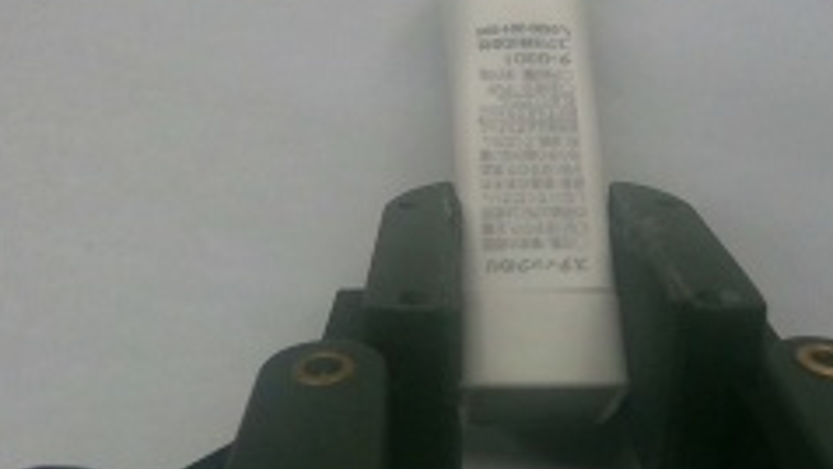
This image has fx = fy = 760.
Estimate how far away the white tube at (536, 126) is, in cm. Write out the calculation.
Real size ~ 1.7 cm
Opposite edges: (451, 132), (595, 123)
Size in pixels = sqrt((595 - 451)**2 + (132 - 123)**2) = 144 px
Depth = focal length * real size / size in pixels = 760 * 1.7 / 144 = 9.0 cm
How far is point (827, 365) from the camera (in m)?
0.070
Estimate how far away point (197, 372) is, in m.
0.107
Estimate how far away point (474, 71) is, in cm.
9.2
